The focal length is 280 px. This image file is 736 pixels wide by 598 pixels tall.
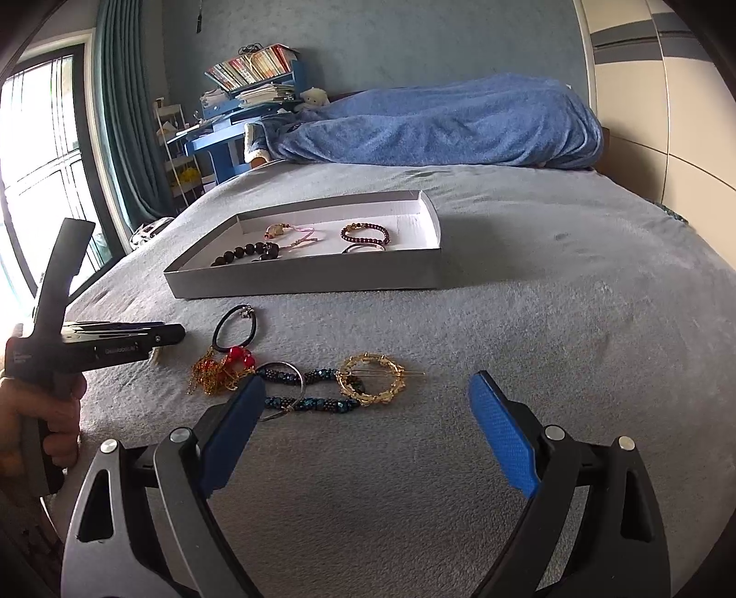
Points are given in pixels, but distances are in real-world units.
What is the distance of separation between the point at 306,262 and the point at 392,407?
13.8 cm

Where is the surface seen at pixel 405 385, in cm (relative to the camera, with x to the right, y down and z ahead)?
(2.3, 4.8, 15.7)

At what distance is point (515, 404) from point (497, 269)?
0.198m

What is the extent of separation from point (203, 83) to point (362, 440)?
2463 millimetres

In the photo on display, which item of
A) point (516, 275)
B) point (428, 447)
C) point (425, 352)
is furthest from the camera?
point (516, 275)

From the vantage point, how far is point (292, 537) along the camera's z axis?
0.295 ft

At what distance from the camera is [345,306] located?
9.11 inches

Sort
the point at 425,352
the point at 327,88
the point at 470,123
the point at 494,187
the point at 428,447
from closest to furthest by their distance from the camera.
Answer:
the point at 428,447
the point at 425,352
the point at 494,187
the point at 470,123
the point at 327,88

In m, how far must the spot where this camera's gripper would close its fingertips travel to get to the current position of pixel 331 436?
0.039

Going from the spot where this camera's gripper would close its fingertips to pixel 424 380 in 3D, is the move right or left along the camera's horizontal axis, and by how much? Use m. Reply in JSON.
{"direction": "right", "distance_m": 0.034}

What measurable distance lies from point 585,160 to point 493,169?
0.393m

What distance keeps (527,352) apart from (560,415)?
53 millimetres

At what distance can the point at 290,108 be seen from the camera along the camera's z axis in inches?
52.81

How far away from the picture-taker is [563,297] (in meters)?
0.202

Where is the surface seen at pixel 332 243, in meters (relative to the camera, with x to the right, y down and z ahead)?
(-0.038, -0.070, 0.336)

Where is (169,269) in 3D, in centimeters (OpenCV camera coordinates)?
(-22.4, -3.7, 26.8)

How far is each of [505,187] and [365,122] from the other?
0.682m

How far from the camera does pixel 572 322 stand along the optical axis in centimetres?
17.7

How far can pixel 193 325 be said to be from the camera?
0.771 feet

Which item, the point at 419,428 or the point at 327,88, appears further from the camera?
the point at 327,88

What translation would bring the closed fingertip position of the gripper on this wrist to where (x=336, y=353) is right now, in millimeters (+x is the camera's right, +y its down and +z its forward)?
(-20, -2, 59)

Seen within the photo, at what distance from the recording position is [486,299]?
0.704ft

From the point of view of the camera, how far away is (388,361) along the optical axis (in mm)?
172

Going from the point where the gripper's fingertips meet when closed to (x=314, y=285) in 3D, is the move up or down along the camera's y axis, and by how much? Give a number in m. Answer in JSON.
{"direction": "up", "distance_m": 0.051}

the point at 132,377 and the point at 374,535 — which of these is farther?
the point at 132,377

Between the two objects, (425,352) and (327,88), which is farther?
(327,88)

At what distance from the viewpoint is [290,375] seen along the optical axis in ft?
0.568
